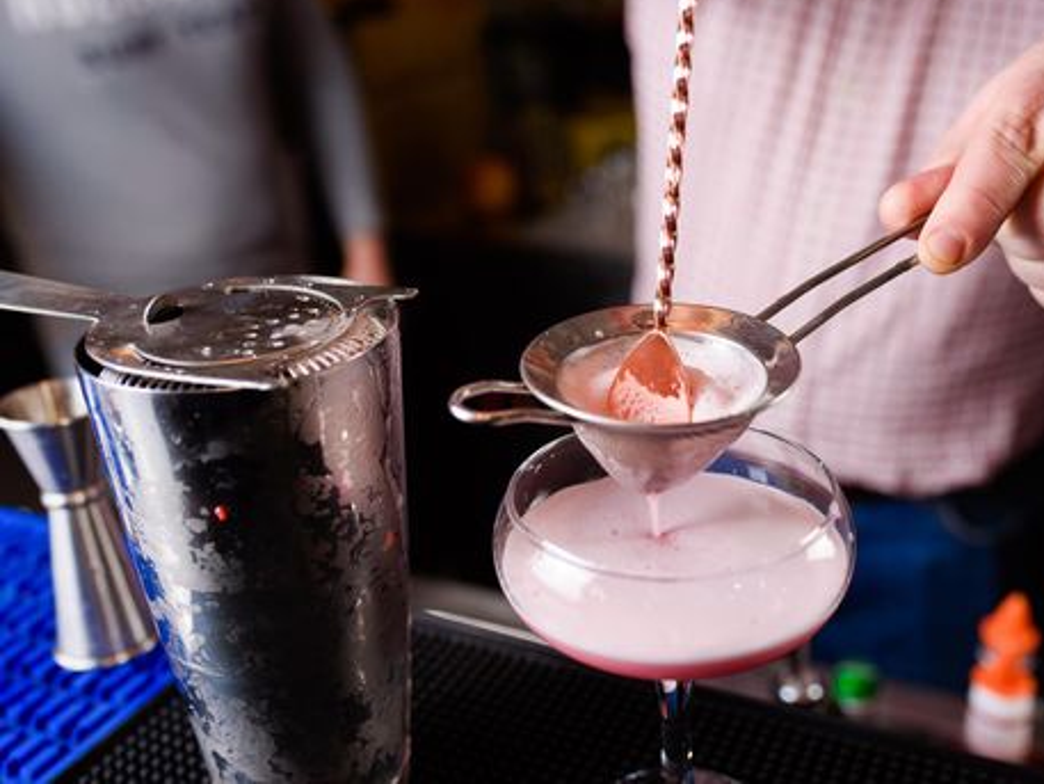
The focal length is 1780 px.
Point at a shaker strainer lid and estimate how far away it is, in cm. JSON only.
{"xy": [241, 330], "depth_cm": 52.4}
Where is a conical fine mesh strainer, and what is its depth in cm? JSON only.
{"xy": [697, 323], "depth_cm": 56.1}
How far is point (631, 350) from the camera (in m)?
0.555
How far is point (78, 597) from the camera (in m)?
0.624
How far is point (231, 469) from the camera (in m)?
0.505
